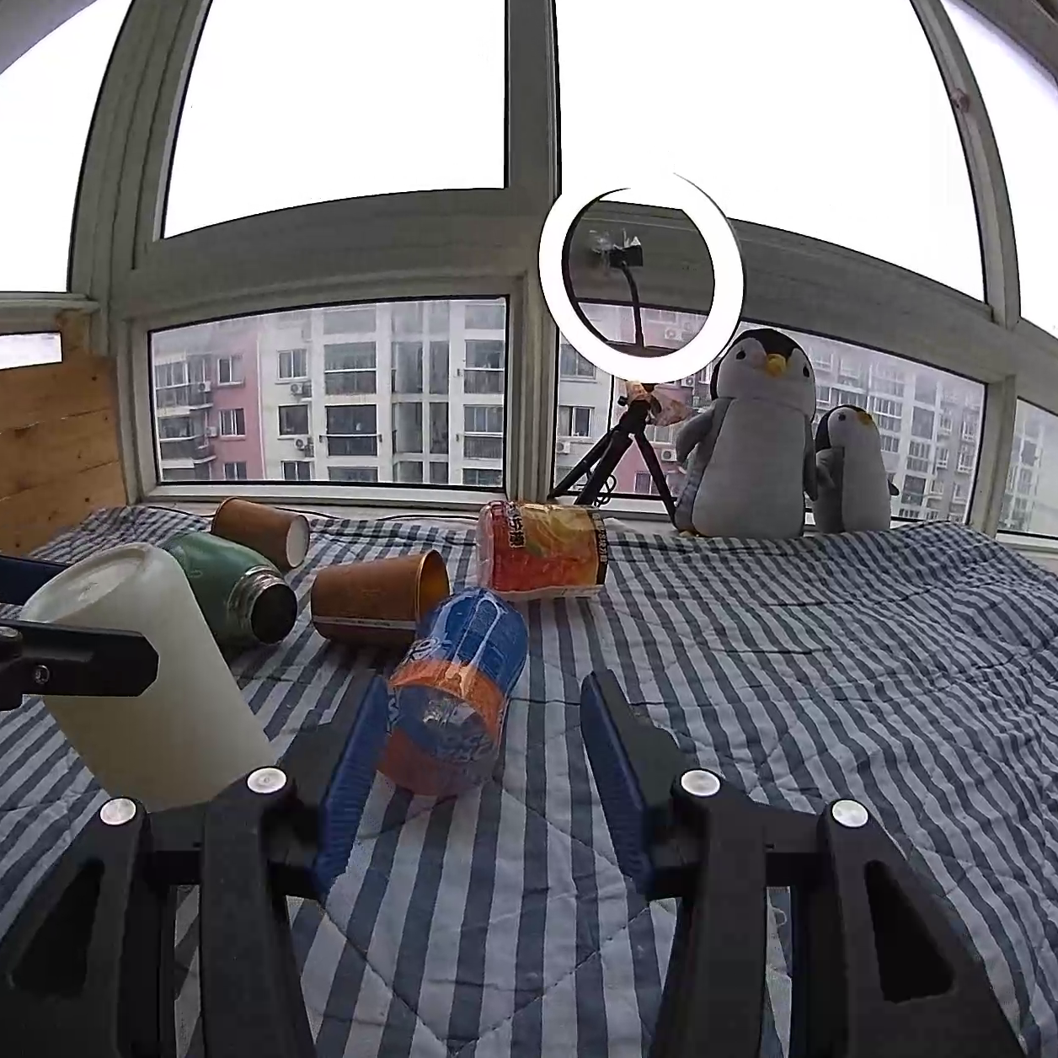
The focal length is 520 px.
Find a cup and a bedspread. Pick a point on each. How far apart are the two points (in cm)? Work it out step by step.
Cup: at (378, 600), depth ≈ 33.1 cm
Bedspread: at (916, 671), depth ≈ 29.5 cm
Difference across the image ≈ 41.7 cm
Depth difference = 33.1 − 29.5 = 3.6 cm
Total distance = √(difference across the image² + depth difference²) = √(41.7² + 3.6²) = 41.9 cm
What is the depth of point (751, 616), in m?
0.40
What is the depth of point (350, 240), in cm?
61.2
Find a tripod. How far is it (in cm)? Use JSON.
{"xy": [627, 432], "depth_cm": 59.8}
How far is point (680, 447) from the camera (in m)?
0.65
